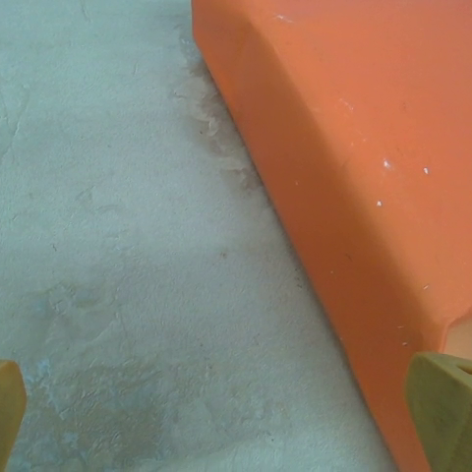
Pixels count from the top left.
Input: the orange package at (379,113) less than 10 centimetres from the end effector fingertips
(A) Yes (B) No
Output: (B)
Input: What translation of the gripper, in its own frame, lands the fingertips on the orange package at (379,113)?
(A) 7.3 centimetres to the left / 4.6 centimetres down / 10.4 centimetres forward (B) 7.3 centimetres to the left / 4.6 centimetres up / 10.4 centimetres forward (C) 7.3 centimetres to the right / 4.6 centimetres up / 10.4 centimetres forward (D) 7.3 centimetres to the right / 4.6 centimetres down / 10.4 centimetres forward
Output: (C)
